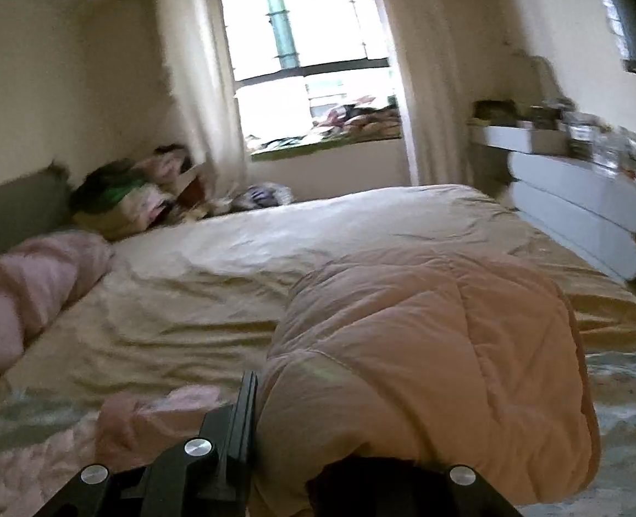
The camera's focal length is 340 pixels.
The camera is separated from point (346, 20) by 2.7 m.
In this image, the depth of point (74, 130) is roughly 2.0 m.
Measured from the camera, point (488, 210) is 1.0 m away.
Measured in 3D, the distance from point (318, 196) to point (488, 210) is 1.8 m.
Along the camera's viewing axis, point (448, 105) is 2.3 m out.
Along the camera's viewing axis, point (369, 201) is 1.4 m out.
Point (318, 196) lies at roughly 2.7 m from the camera.
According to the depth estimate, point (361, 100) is 2.6 m from the camera.
